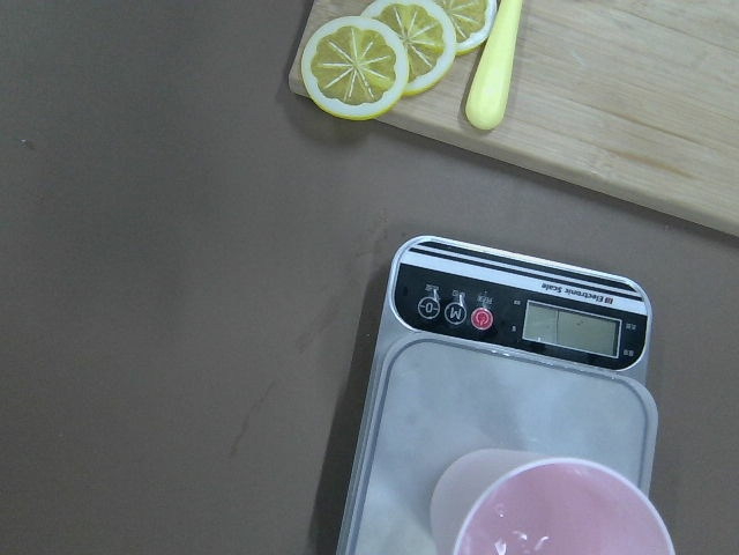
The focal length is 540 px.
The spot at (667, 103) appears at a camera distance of 324 mm.
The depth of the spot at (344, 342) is 292 mm.
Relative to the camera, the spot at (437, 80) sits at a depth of 295 mm.
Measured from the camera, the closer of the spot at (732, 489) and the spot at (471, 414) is the spot at (471, 414).
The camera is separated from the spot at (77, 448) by 270 mm.
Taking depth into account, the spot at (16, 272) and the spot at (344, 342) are 175 mm apart.
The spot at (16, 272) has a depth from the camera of 279 mm.
